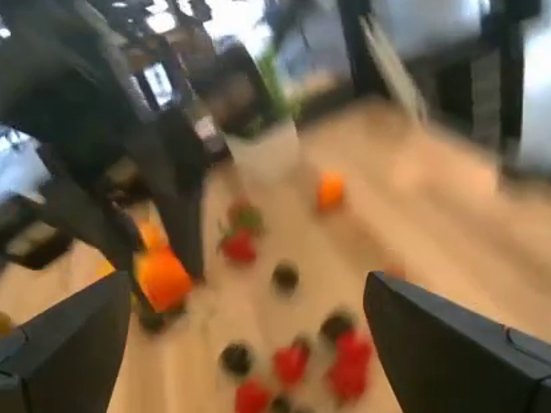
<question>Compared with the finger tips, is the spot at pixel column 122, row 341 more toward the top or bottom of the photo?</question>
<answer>Bottom.</answer>
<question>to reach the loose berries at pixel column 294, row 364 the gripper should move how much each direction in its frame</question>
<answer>Right by 44 mm, down by 145 mm, forward by 151 mm.</answer>
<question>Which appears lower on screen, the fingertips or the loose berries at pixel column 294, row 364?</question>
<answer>The loose berries at pixel column 294, row 364.</answer>
